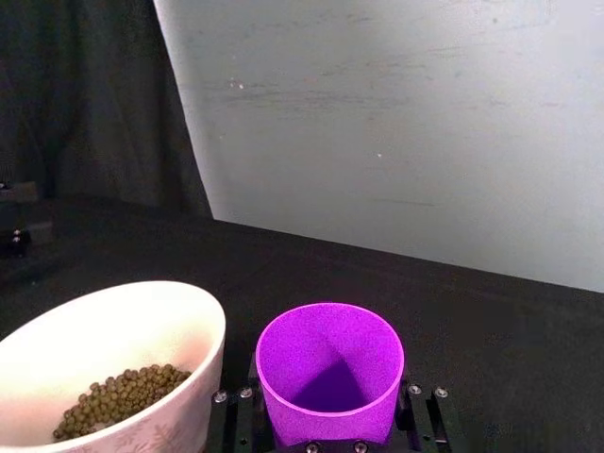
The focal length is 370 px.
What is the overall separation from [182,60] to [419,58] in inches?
21.99

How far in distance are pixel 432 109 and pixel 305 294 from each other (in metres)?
0.425

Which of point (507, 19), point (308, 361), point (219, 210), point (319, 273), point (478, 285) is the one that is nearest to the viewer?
point (308, 361)

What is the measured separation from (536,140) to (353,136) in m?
0.304

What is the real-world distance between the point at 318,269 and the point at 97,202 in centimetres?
52.4

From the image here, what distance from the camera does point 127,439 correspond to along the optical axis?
0.160m

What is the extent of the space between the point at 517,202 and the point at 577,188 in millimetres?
82

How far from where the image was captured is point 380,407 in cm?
12.0

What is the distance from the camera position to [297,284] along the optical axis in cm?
38.8

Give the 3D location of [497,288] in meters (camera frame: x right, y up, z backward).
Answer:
(0.185, -0.058, -0.348)

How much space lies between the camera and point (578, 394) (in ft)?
0.787

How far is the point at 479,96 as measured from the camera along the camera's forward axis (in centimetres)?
57.8

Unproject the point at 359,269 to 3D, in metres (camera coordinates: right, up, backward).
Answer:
(0.062, -0.046, -0.402)

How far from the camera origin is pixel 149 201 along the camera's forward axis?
90.0 cm

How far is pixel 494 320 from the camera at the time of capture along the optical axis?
30.9 cm

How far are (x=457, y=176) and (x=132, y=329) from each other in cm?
56.7

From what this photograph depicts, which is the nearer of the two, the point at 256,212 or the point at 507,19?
the point at 507,19

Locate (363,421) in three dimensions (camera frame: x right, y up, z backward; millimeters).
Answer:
(20, -62, -118)

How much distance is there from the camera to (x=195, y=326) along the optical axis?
0.257 m

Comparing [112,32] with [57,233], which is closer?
[57,233]

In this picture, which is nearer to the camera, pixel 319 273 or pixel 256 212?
pixel 319 273

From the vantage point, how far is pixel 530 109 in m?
0.550

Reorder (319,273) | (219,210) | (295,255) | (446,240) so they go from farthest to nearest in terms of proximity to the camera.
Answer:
(219,210)
(446,240)
(295,255)
(319,273)
